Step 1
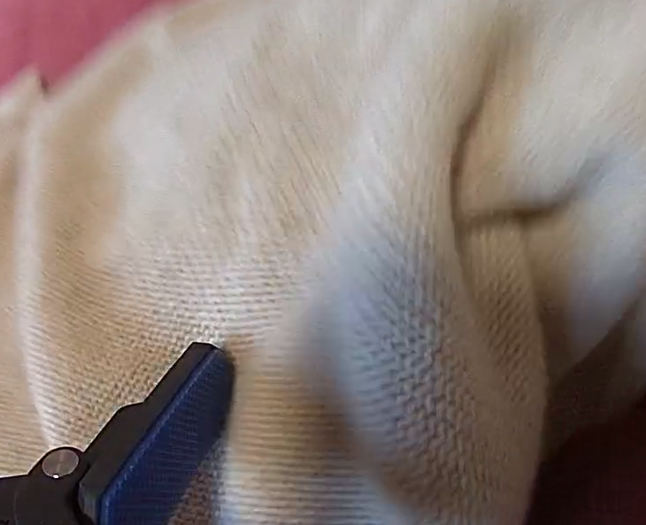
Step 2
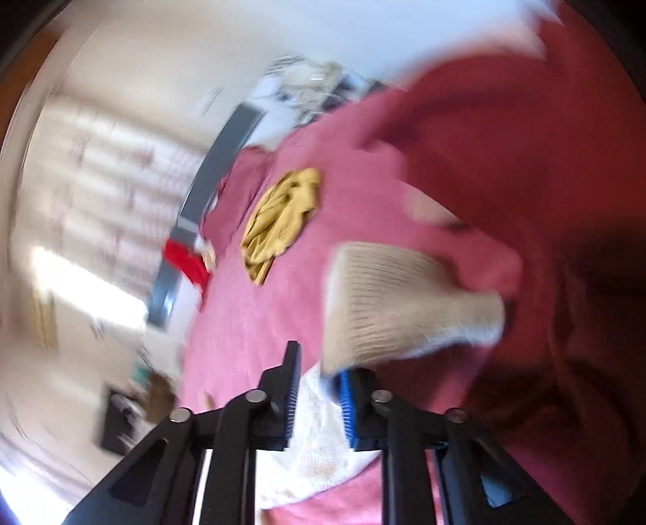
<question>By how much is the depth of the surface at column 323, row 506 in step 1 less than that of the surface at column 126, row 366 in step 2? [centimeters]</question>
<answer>193.4</answer>
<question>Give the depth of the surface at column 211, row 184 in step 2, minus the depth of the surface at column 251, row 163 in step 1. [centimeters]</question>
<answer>130.9</answer>
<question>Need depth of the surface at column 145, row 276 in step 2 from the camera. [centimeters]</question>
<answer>166.7</answer>
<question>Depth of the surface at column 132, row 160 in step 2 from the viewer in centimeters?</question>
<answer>123.7</answer>
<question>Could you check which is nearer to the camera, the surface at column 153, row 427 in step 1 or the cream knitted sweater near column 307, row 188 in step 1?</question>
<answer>surface at column 153, row 427 in step 1</answer>
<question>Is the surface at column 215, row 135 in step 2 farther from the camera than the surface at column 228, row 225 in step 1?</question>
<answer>Yep</answer>
